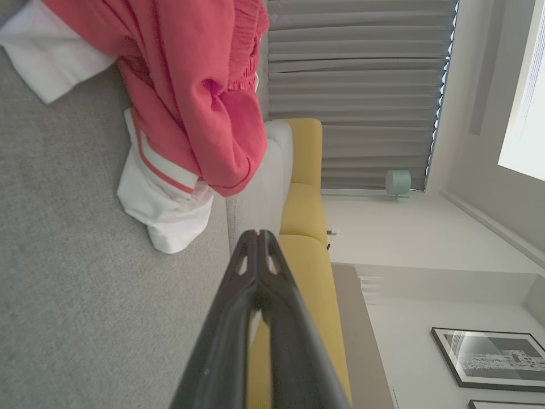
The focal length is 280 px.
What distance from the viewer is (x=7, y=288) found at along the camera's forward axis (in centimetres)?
9.7

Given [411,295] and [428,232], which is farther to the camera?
[428,232]

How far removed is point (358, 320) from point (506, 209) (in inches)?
84.22

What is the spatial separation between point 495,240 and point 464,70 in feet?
6.681

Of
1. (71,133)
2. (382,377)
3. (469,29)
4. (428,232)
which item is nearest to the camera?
(71,133)

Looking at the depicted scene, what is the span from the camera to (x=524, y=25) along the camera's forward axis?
2.562 metres

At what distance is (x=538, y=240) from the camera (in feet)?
7.464

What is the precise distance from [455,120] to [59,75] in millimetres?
4164

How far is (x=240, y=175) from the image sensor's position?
0.155 meters

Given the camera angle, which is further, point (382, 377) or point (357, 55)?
point (357, 55)

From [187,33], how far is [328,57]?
12.205ft

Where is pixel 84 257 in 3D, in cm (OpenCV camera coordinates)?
(-9.6, 2.7, 13.3)

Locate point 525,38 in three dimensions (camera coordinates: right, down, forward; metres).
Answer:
(2.294, -1.509, 2.563)

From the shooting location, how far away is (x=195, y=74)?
0.356 feet

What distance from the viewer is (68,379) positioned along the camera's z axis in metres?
0.123

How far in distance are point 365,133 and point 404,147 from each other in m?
0.530

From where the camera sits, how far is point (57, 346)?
118 mm

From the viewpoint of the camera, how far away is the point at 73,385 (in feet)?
0.412

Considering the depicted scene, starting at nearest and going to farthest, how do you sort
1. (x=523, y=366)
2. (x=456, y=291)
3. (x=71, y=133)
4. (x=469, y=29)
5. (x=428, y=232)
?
(x=71, y=133), (x=523, y=366), (x=456, y=291), (x=428, y=232), (x=469, y=29)

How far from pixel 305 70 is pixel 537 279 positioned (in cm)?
298.5

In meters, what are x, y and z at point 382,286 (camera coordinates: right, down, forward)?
(0.826, 0.613, 2.096)

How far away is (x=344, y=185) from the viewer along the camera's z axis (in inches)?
152.98

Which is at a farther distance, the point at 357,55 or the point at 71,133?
the point at 357,55
